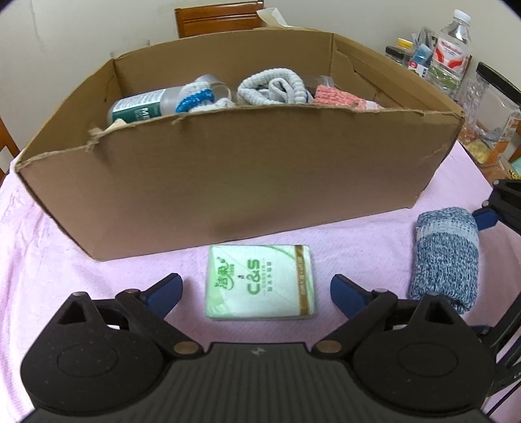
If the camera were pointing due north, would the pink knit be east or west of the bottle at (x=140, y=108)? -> east
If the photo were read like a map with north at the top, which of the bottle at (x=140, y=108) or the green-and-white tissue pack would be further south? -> the green-and-white tissue pack
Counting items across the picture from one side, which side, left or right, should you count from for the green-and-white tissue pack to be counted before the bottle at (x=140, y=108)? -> right
